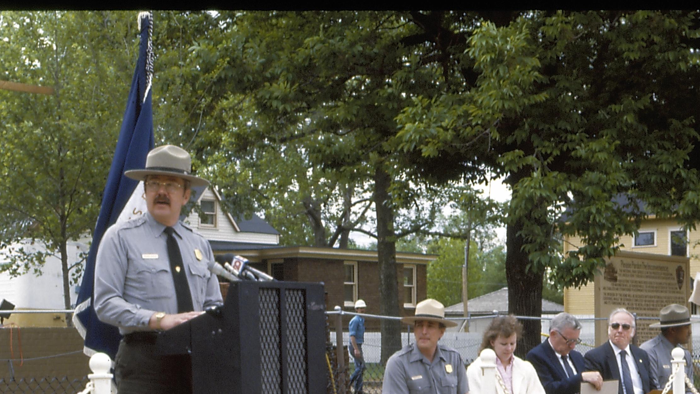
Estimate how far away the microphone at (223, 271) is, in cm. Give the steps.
Edges: (210, 264), (236, 281)
Physical size parallel to the image plane: about 15.5 cm
Size in the image = sqrt((236 - 210)^2 + (281 - 264)^2) = 31 px
Focal length: about 1050 px
Distance from the camera = focal length * physical size / size in the image = 1050 * 15.5 / 31 = 525.0 cm
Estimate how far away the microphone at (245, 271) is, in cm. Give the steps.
Edges: (212, 270), (275, 279)
Physical size parallel to the image plane: about 31.2 cm
Size in the image = sqrt((275 - 212)^2 + (279 - 270)^2) = 64 px
Distance from the camera = focal length * physical size / size in the image = 1050 * 31.2 / 64 = 511.9 cm
